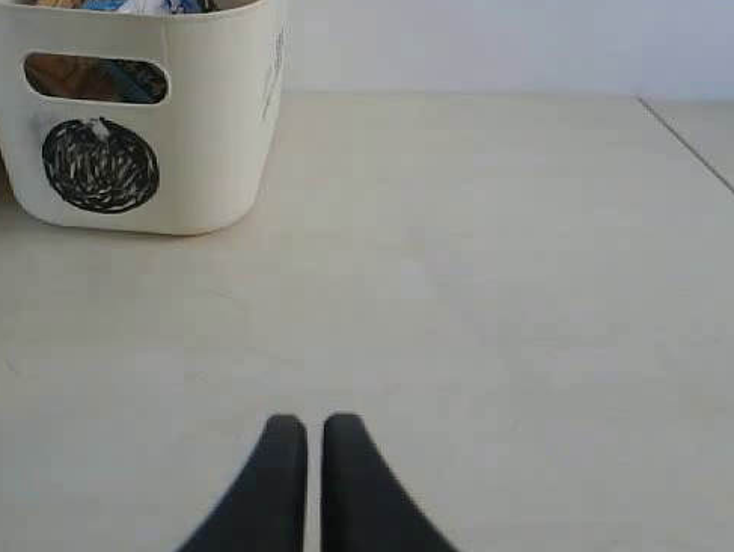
Camera-wise, point (x=62, y=103) or point (x=449, y=62), which is closer? Of point (x=62, y=103) and point (x=449, y=62), nearest the camera position is point (x=62, y=103).
Of point (x=419, y=356) and point (x=730, y=297), which sits deeper in the scene? From the camera's viewpoint, the farther of point (x=419, y=356) and point (x=730, y=297) is point (x=730, y=297).
What distance separates point (x=62, y=103) from point (x=11, y=459)? Straight-line distance, point (x=62, y=103) to point (x=11, y=459): 7.6 inches.
Find the depth of point (x=431, y=285). Point (x=431, y=285) sits 17.8 inches from the camera.
is point (x=11, y=459) further away than 9 inches from cam yep
Distance, point (x=419, y=356) to point (x=449, y=62)? Straight-line distance, point (x=419, y=356) to point (x=449, y=62): 14.1 inches.
Could you estimate how far point (x=356, y=492) is from the camera? In this image, the depth of point (x=356, y=492) is roughly 3.6 inches.
Give me the direct distance from point (x=730, y=297) to point (x=356, y=492). Point (x=356, y=492) lies at a distance from point (x=730, y=297) of about 17.2 inches.
